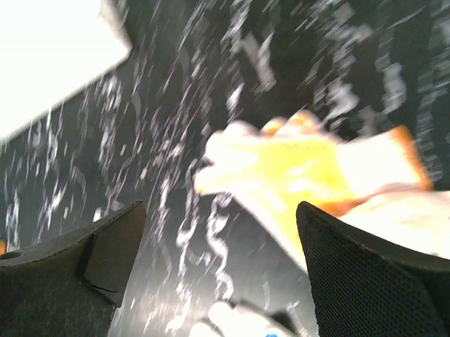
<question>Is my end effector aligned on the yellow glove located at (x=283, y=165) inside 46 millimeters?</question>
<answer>no</answer>
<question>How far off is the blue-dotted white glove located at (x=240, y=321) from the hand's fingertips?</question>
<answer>Around 21.5 centimeters to the blue-dotted white glove located at (x=240, y=321).</answer>
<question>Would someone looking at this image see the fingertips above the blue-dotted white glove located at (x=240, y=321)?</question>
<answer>Yes.</answer>
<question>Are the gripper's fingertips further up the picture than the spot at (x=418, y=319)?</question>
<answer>Yes.</answer>
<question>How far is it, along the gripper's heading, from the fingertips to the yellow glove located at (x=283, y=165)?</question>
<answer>Approximately 11.3 centimeters.</answer>
